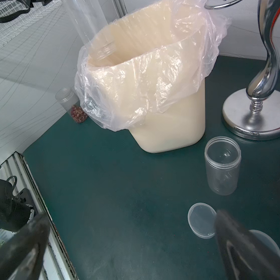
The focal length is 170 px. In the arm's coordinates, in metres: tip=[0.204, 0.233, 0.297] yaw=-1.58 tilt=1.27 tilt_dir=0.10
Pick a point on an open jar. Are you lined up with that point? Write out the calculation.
Open jar: at (222, 166)
Spot straight below the gripper: (188, 278)
Offset right in the picture ≈ 0.092 m
Offset up in the picture ≈ 0.115 m
Picture right, in the arm's axes = (cos(yaw), sin(yaw)) = (cos(-1.58), sin(-1.58)) = (-0.009, -1.000)
Picture up, in the arm's axes = (-sin(yaw), cos(yaw)) = (1.000, -0.009)
Move = offset right · picture right + offset up · picture up = 0.092 · (-0.009, -1.000) + 0.115 · (1.000, -0.009) = (0.114, -0.093) m
New position = tip + move = (0.204, 0.233) + (0.114, -0.093) = (0.318, 0.140) m
Distance to move = √(0.114² + (-0.093)²) = 0.147 m
Lined up (within 0.02 m)? 0.147 ≥ 0.02, so no
